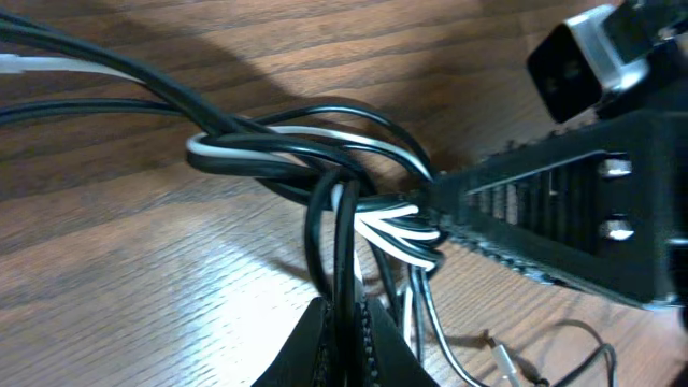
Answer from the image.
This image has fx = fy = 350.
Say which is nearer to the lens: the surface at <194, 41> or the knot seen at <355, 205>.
knot seen at <355, 205>
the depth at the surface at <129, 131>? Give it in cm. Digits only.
13.0
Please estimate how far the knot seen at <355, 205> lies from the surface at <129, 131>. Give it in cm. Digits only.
9.1
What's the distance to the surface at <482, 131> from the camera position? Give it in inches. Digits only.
8.2
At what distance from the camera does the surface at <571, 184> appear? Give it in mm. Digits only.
119
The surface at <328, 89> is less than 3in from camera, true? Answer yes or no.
No.
